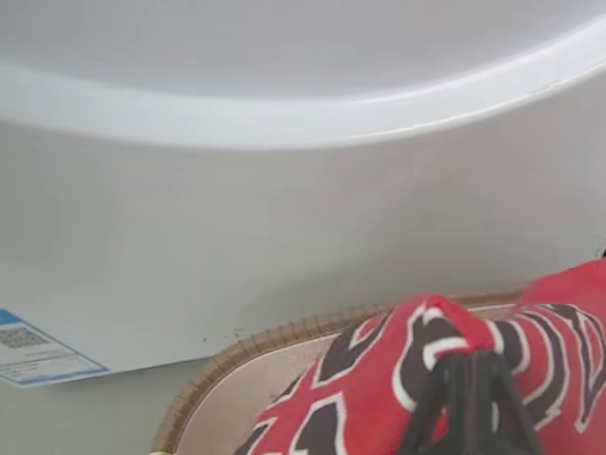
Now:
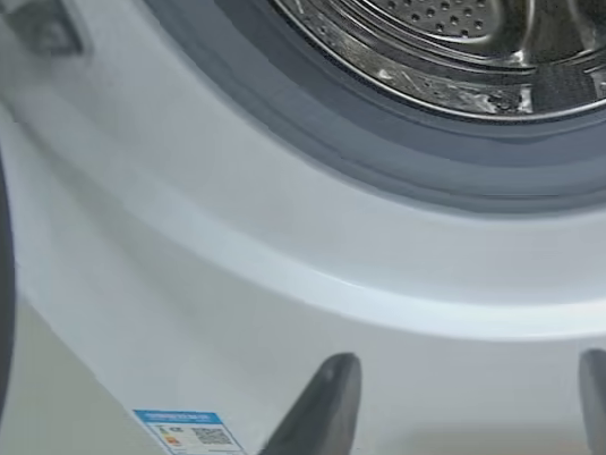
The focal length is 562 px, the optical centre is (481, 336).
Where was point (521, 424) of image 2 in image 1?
[406, 255]
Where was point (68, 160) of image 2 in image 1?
out of view
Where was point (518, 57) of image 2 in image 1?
out of view
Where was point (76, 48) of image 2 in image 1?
out of view
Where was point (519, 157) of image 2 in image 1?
out of view
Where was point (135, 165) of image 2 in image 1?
out of view
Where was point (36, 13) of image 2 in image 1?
out of view
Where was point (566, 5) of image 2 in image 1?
out of view
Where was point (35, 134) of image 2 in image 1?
out of view
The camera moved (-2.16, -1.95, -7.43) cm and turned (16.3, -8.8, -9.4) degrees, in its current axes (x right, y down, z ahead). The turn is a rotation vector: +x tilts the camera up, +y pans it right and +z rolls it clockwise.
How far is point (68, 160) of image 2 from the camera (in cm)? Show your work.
Match in image 1: out of view, so can't triangulate
Estimated depth ≈ 26.4 cm
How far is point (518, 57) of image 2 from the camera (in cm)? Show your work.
Match in image 1: out of view, so can't triangulate
Estimated depth ≈ 61.1 cm
